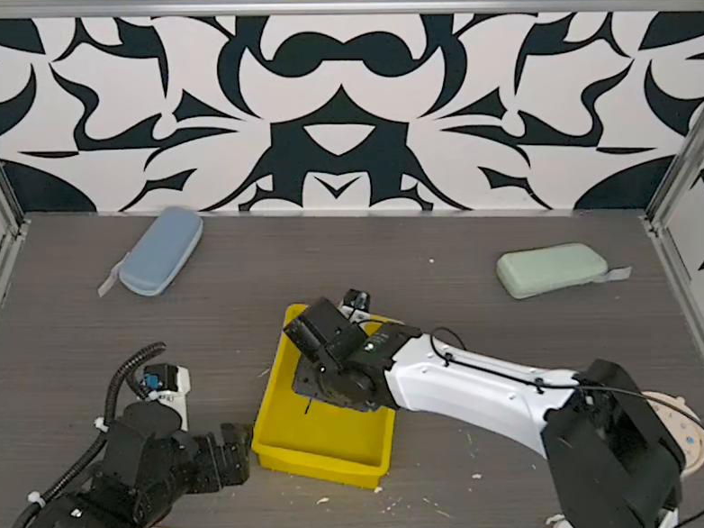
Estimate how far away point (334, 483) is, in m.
0.901
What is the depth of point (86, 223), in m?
1.254
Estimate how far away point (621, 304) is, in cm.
112.6
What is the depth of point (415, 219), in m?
1.279
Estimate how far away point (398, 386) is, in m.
0.658
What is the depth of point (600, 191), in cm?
124.8
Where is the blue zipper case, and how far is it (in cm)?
(153, 261), 113.9 cm
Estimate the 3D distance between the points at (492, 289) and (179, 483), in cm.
65.1
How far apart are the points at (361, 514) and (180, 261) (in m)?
0.508
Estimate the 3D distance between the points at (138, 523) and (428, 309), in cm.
66.4
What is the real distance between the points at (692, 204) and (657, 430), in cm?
79.5
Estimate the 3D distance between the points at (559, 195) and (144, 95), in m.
0.757
